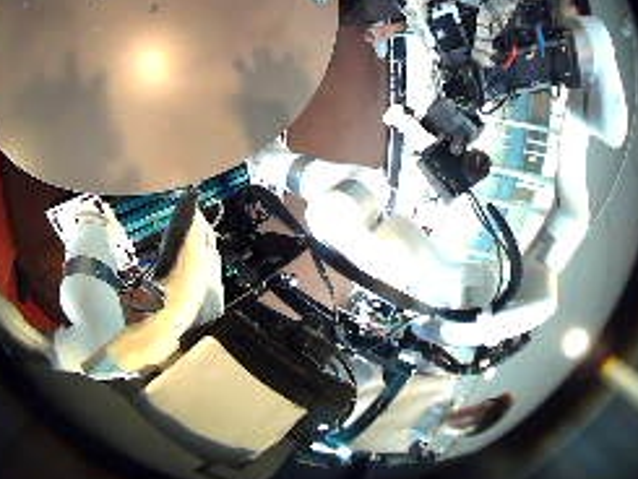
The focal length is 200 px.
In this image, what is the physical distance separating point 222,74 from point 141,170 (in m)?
0.214

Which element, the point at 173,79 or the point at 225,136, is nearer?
the point at 173,79

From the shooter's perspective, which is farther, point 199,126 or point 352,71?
point 352,71

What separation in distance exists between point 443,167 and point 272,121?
0.338m

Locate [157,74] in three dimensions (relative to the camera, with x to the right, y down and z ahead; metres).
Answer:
(-0.238, -0.204, 0.153)

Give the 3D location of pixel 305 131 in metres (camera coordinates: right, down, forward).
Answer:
(-0.096, -0.842, 1.411)

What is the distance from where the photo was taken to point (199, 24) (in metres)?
0.137

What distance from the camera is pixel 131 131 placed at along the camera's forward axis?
17.9 cm

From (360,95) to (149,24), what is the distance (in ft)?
7.428

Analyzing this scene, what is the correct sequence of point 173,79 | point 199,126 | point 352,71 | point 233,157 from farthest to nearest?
point 352,71 > point 233,157 > point 199,126 > point 173,79

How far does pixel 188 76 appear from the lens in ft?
0.614

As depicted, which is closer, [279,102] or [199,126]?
[199,126]

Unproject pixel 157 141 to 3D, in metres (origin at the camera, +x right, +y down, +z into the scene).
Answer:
(-0.250, -0.120, 0.218)

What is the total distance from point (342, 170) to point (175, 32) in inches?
14.69

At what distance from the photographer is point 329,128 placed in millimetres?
1630

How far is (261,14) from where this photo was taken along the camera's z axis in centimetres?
18.5

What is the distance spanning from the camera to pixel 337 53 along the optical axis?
1.212m

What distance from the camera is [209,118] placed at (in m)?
0.256

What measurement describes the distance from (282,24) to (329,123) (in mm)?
1509

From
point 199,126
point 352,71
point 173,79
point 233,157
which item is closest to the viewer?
point 173,79

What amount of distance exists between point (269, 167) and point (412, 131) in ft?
1.150

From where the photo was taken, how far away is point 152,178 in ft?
0.804

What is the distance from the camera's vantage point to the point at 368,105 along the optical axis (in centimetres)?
199.9
